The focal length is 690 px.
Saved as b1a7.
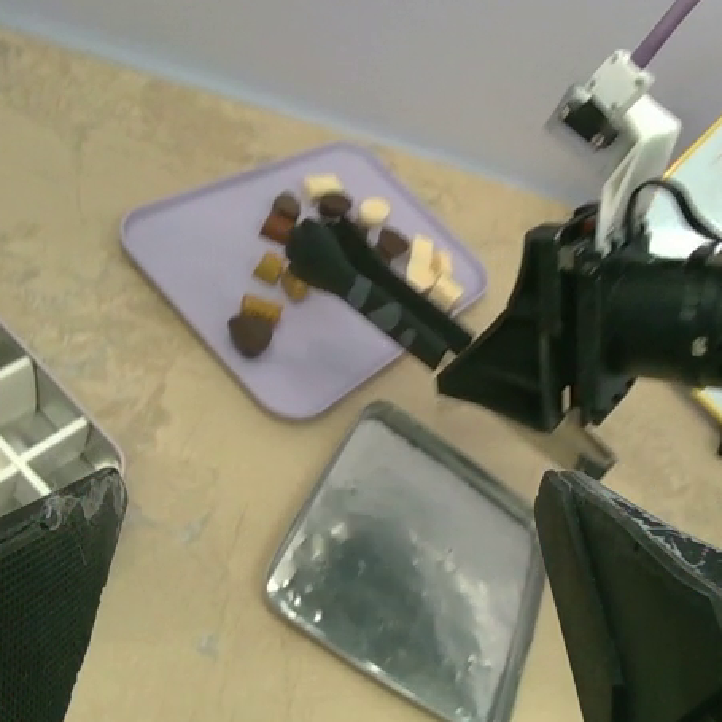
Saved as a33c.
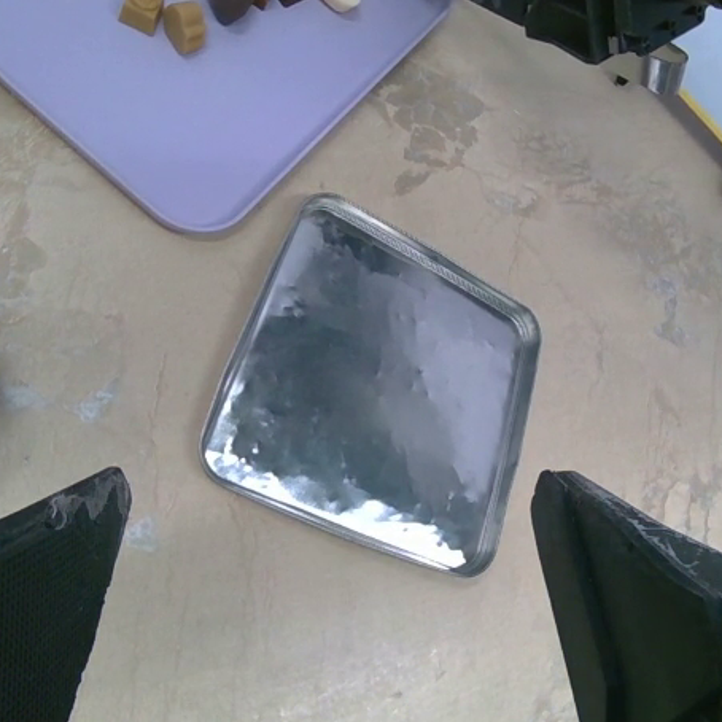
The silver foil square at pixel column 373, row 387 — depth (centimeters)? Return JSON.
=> {"estimate_cm": 40.7}
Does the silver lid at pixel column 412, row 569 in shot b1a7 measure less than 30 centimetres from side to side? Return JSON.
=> {"estimate": true}
